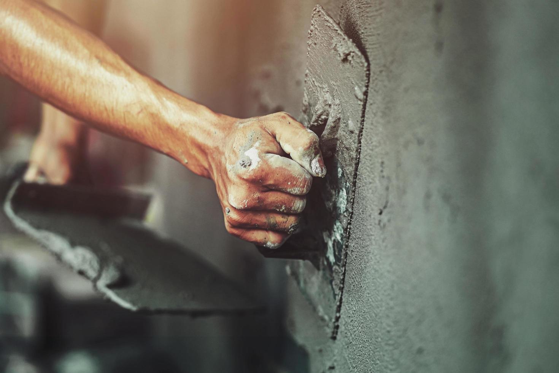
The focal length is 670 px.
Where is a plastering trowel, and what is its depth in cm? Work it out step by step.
Position in the image: (341, 164)
Endpoints: (332, 336), (341, 14)
Size in the image = √((341 - 332)² + (336 - 14)²) = 322 px
True size ≈ 26.0 cm
Distance from the camera = focal length · true size / size in the image = 670 · 26.0 / 322 = 54.1 cm
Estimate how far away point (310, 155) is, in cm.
50.0
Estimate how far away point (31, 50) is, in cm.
61.0
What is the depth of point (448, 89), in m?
0.427
